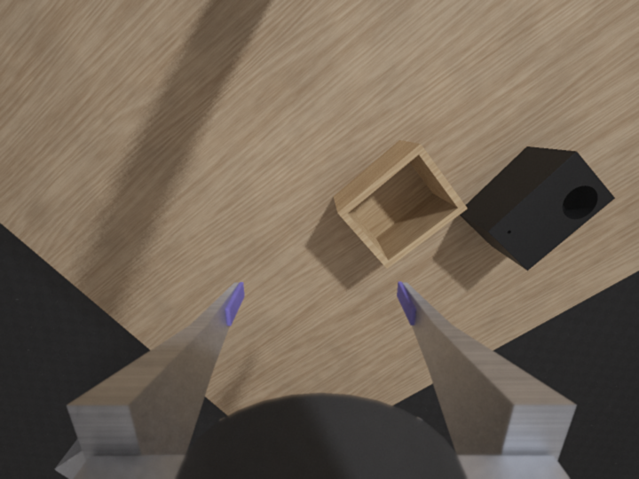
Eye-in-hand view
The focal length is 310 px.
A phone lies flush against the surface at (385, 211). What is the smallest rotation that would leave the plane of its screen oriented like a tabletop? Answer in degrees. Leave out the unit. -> 0
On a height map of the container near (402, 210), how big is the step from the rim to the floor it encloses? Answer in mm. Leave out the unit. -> 71
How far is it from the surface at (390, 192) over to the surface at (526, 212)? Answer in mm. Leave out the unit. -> 143
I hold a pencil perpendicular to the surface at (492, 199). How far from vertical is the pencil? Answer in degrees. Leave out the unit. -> 90
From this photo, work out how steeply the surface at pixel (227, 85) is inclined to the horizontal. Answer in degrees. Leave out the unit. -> 0
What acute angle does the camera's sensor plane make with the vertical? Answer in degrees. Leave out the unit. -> 70
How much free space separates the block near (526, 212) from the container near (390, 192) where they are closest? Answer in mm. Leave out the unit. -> 38
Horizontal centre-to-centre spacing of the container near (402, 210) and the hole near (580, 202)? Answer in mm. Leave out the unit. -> 182
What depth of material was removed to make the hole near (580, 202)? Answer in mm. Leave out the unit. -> 27
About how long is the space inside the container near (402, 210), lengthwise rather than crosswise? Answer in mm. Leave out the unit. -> 88
